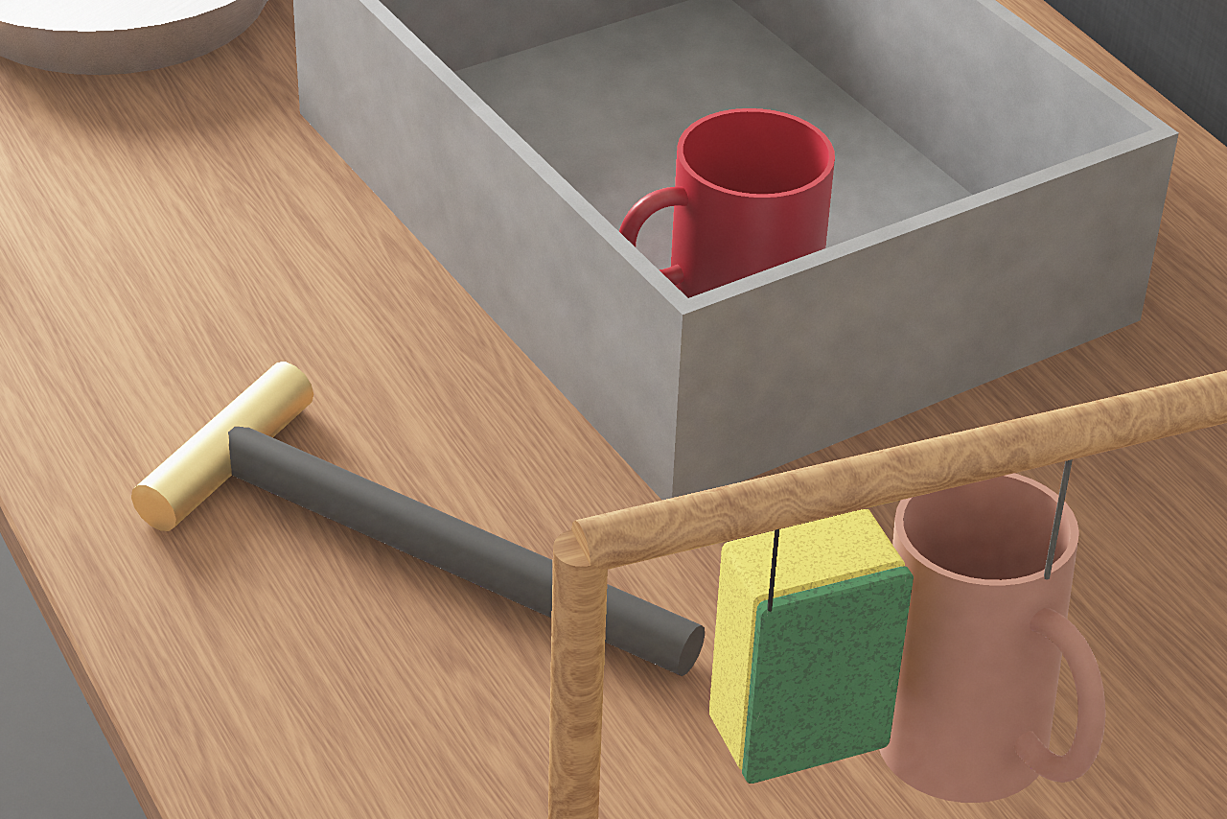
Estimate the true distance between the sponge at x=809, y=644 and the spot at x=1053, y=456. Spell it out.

eleven centimetres

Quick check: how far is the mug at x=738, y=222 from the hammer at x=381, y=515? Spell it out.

twenty-five centimetres

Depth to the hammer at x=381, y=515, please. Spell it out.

one hundred nineteen centimetres

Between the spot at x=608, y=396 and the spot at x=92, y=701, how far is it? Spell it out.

twenty-nine centimetres

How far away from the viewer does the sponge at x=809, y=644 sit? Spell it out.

eighty-nine centimetres

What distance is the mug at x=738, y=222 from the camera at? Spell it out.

one hundred twenty-nine centimetres

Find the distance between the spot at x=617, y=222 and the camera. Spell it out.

one hundred forty-one centimetres

